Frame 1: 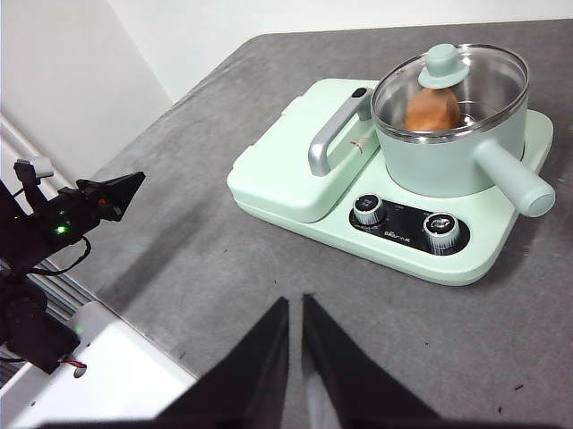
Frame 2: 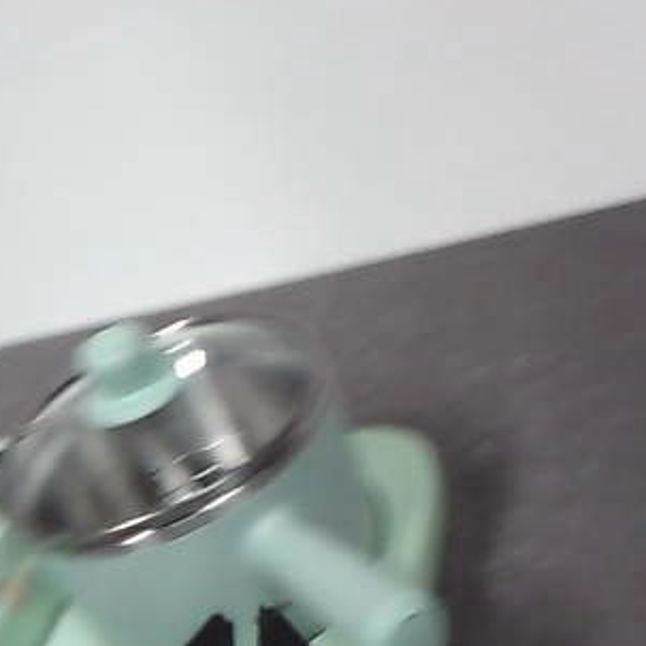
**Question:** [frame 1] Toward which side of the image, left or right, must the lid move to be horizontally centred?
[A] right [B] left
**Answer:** B

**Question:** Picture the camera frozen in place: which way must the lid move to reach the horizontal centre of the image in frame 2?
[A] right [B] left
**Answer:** A

